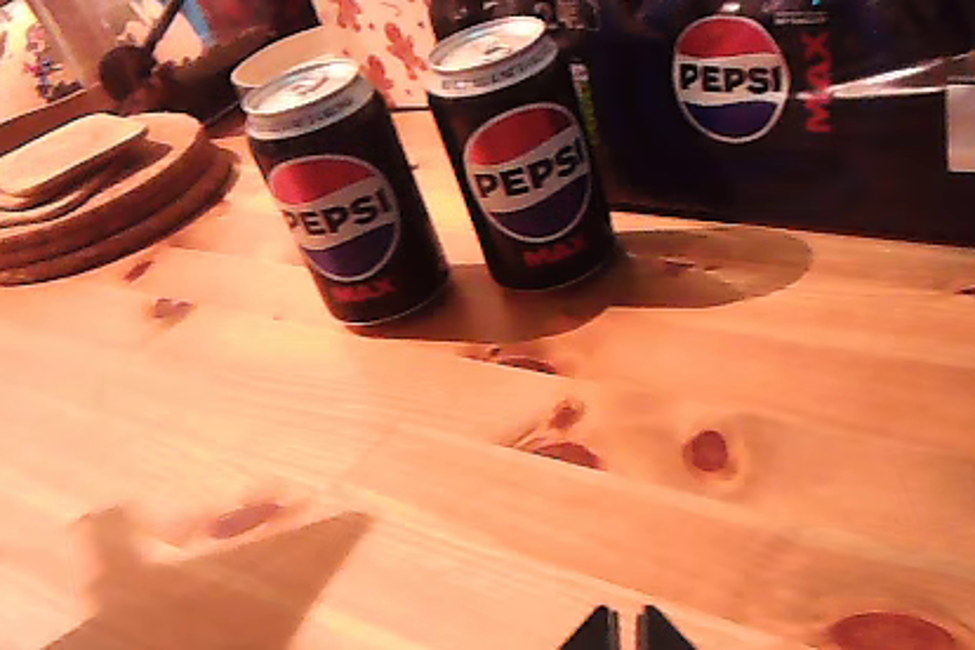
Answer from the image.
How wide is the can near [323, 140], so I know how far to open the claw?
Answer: roughly 6.0 cm
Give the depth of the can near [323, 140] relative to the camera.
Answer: roughly 46.3 cm
